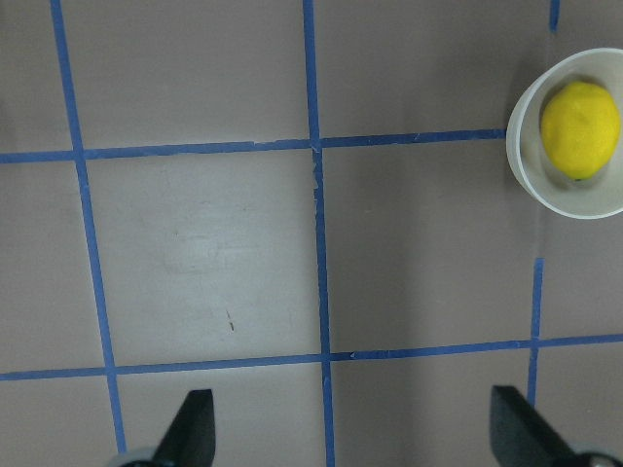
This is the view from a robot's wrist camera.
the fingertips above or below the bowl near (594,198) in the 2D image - Below
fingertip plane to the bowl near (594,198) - 28.8 centimetres
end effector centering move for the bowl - Right 26.3 centimetres, up 6.3 centimetres
